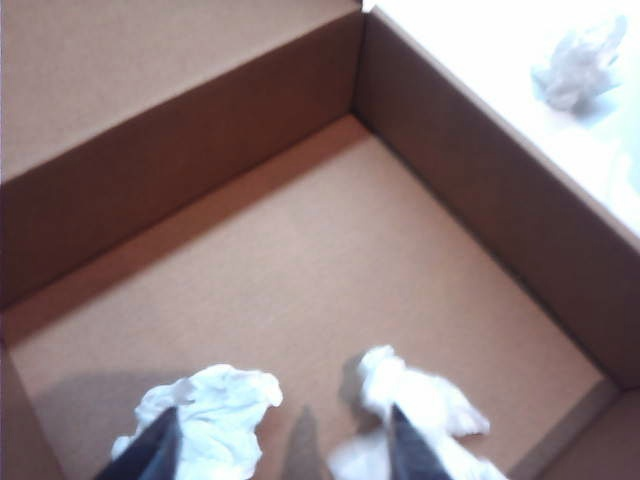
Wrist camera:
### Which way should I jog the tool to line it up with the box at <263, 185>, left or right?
Left.

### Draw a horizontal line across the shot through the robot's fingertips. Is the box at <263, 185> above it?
Yes.

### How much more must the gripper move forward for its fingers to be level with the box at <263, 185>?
0.142 meters.

